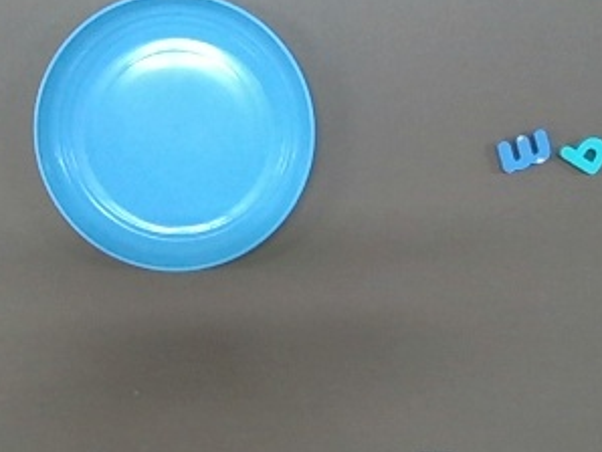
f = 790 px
depth at pixel (306, 21):
21.9 inches.
depth at pixel (285, 67):
21.3 inches.
depth at pixel (154, 279):
23.0 inches.
depth at pixel (172, 291):
23.2 inches.
